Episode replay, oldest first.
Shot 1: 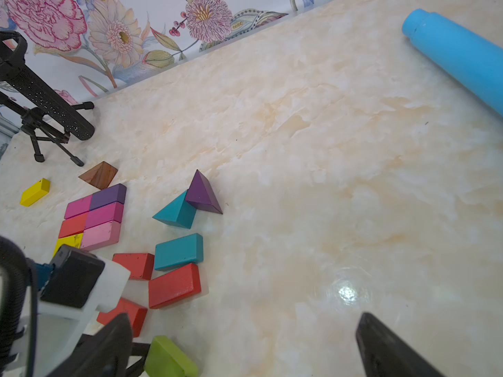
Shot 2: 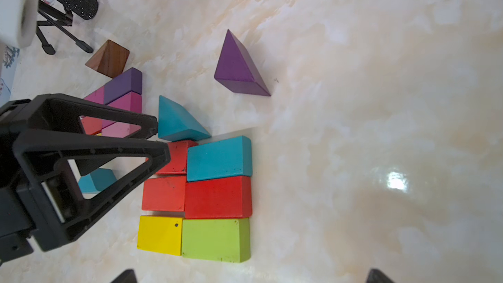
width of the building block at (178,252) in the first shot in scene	3.3 cm.
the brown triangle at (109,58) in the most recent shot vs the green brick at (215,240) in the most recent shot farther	The brown triangle.
